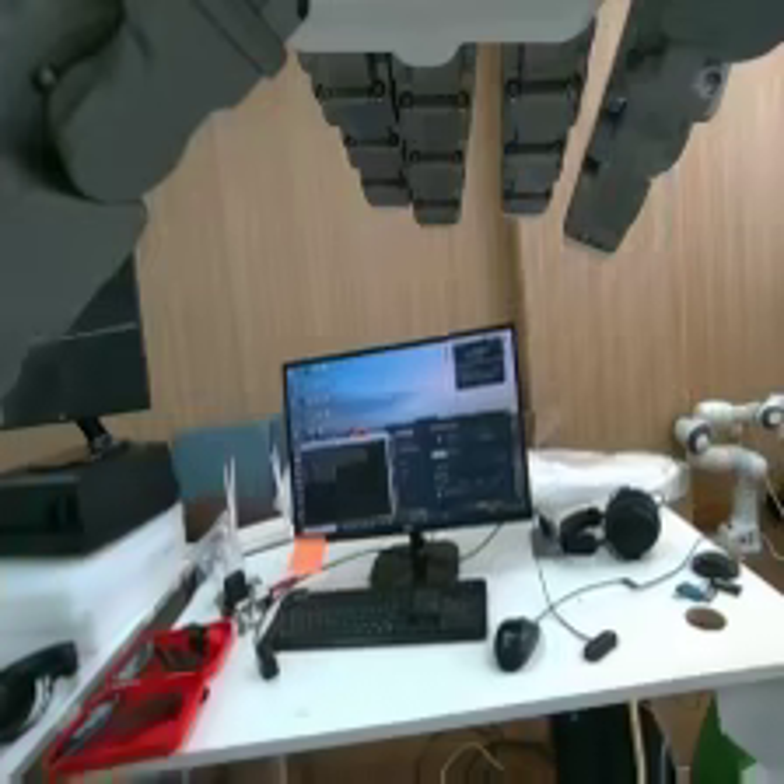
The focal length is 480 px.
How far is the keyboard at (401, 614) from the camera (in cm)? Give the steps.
True size ≈ 42.5 cm
Opposite edges: (273, 622), (483, 610)
Size in the image = √((483 - 273)² + (622 - 610)²) = 210 px
Depth = focal length · true size / size in the image = 480 · 42.5 / 210 = 97.1 cm
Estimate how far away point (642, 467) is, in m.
1.15
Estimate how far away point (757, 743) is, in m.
0.74
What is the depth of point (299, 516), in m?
1.13
